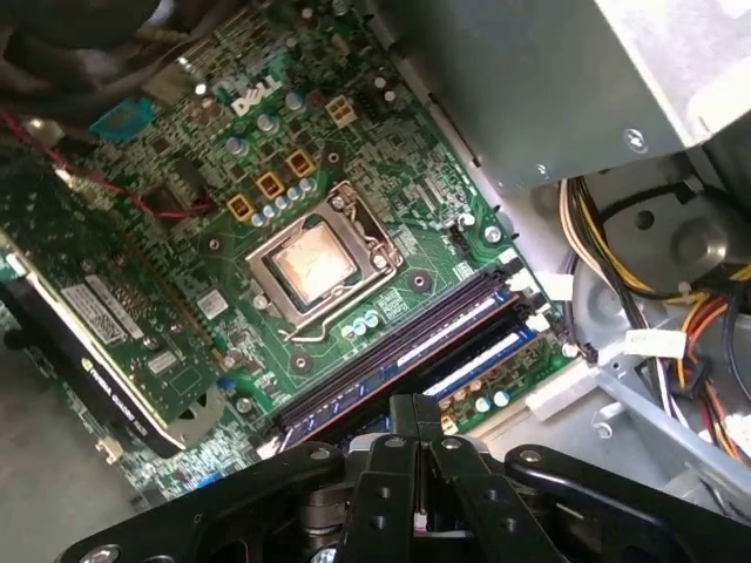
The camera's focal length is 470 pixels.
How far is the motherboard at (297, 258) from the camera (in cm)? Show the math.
Physical size ≈ 24.2 cm
Endpoints: (73, 409), (453, 155)
Size in pixels = √((453 - 73)² + (409 - 155)²) = 457 px
Distance = focal length · physical size / size in pixels = 470 · 24.2 / 457 = 24.9 cm
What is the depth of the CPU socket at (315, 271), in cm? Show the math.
Physical size ≈ 6.7 cm
Endpoints: (274, 305), (378, 222)
Size in pixels = √((378 - 274)² + (305 - 222)²) = 133 px
Distance = focal length · physical size / size in pixels = 470 · 6.7 / 133 = 23.7 cm
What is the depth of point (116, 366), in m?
0.17
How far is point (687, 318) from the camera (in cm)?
20.4
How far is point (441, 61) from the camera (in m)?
0.19
